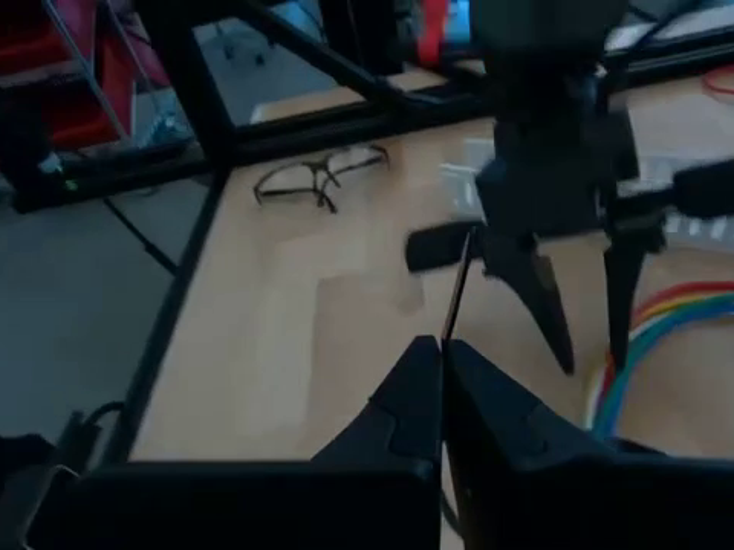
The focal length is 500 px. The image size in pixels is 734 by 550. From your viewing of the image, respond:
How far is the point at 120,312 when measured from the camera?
1652mm

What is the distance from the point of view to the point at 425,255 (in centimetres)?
31.6

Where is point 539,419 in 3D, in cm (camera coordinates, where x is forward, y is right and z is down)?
(6.6, 2.3, 2.0)

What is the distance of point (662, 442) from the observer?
0.256m

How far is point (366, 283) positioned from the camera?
0.402 metres

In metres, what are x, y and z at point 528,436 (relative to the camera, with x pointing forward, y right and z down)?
(0.062, 0.021, 0.021)

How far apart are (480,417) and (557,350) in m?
0.249

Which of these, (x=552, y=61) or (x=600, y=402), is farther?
(x=600, y=402)

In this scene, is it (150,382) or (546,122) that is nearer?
(546,122)

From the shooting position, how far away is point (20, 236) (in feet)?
7.341

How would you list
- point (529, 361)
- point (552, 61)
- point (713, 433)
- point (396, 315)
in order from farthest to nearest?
point (396, 315) → point (529, 361) → point (713, 433) → point (552, 61)

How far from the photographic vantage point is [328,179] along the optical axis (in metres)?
0.513

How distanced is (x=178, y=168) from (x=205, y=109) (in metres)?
0.087

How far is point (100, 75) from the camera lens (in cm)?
207.3

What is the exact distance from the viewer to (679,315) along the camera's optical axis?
0.997ft

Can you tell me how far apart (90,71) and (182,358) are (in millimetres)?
2051

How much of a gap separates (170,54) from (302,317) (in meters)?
0.315

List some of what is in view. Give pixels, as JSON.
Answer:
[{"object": "ziptie", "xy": [453, 298]}]
